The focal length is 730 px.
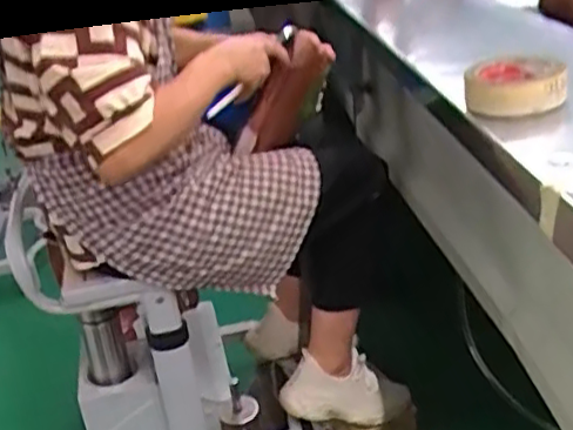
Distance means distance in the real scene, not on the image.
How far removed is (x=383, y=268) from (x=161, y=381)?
0.426m

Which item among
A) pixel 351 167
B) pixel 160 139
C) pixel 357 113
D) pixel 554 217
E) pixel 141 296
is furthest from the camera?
pixel 357 113

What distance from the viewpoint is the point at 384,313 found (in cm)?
131.6

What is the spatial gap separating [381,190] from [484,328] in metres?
0.371

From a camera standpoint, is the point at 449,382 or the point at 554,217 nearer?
the point at 554,217

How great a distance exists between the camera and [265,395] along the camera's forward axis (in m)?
1.611

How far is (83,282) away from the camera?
104.0 cm

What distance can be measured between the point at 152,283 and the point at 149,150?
219mm

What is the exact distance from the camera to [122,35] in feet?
2.573

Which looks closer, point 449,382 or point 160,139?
point 160,139

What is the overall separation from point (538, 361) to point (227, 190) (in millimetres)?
559

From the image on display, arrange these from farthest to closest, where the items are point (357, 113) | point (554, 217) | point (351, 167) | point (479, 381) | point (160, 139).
point (357, 113) > point (479, 381) > point (351, 167) > point (160, 139) > point (554, 217)

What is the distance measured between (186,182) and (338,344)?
1.367 feet

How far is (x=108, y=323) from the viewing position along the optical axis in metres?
1.172

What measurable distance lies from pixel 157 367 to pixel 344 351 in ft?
1.038

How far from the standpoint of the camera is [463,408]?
1302 millimetres

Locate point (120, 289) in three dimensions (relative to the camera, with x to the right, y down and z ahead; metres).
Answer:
(-0.240, 0.108, 1.038)

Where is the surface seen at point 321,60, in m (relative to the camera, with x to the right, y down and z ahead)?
(0.054, -0.241, 1.138)

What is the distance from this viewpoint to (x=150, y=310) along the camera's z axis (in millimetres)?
1063

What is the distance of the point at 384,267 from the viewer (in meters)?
1.277

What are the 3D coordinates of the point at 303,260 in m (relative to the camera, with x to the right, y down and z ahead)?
(0.029, 0.077, 1.232)

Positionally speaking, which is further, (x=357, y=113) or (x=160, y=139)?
(x=357, y=113)

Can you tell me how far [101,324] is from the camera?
1.169 m
